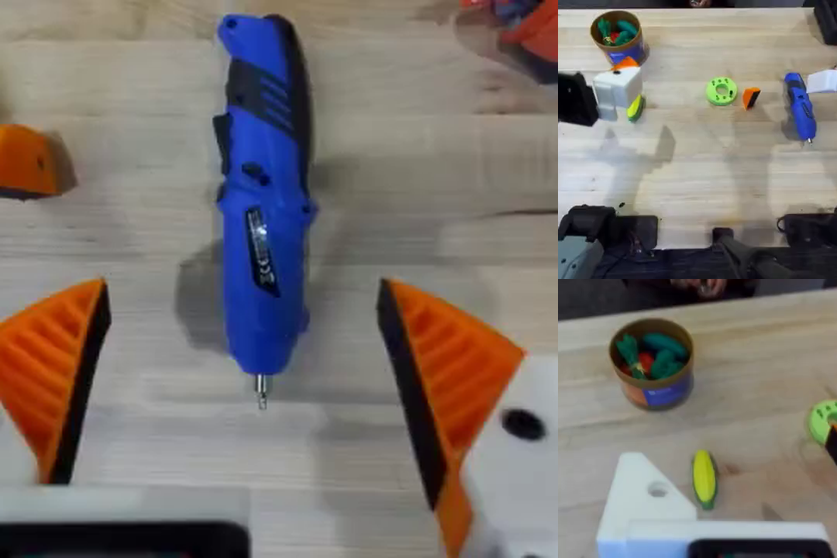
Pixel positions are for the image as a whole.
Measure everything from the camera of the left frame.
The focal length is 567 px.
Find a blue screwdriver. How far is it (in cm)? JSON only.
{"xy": [260, 185], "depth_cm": 31.1}
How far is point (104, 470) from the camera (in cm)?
37.3
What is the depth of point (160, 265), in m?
0.36
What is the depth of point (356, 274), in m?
0.35
